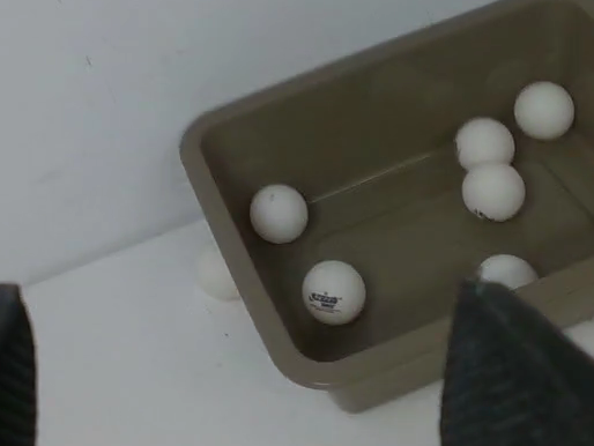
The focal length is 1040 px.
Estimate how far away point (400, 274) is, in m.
0.674
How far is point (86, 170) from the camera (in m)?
0.701
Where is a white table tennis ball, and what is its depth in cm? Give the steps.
Pixel: (333, 287)
Edge pixels: (328, 261), (340, 324)
Apparent size = sqrt((340 - 328)**2 + (324 - 261)**2) = 64 px
Real size ~ 3.8 cm
Distance = focal length * real size / apparent size = 1040 * 3.8 / 64 = 61.8 cm
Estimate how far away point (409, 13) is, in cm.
70.8
